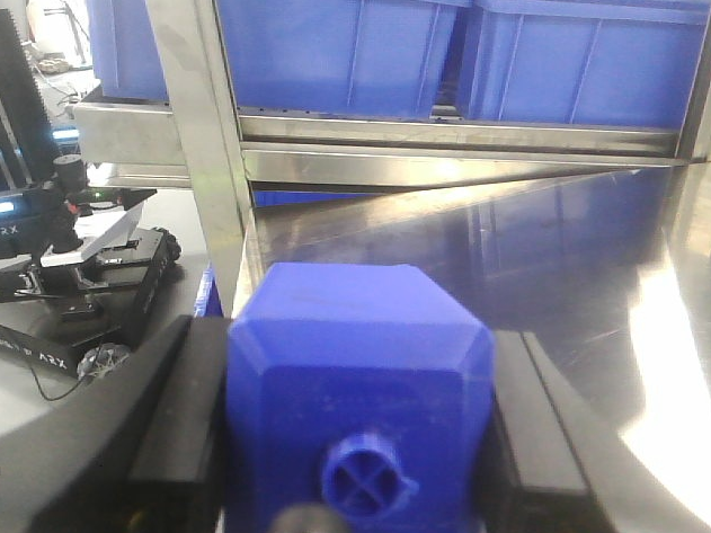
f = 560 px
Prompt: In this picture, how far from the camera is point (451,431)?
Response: Its depth is about 8.3 cm.

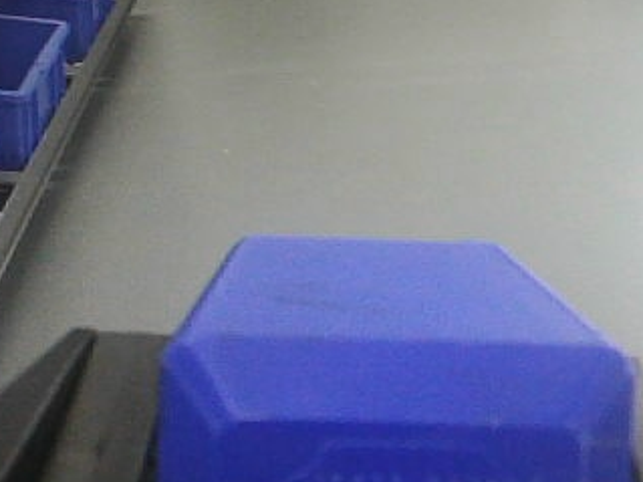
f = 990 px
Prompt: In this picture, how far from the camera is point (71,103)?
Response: Its depth is about 205.9 cm.

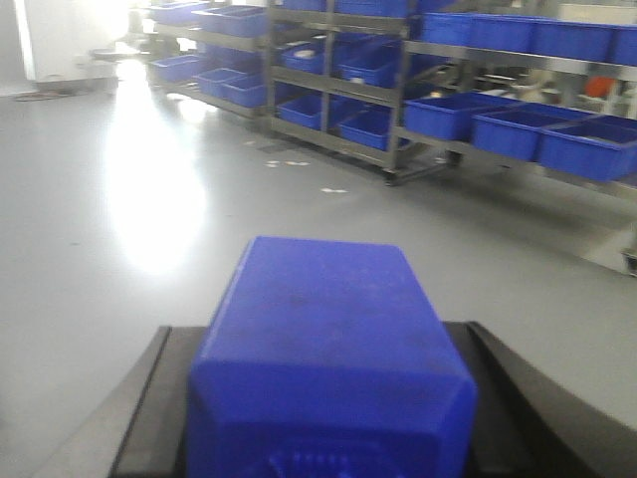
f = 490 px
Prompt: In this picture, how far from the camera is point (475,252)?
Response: Its depth is about 232.0 cm.

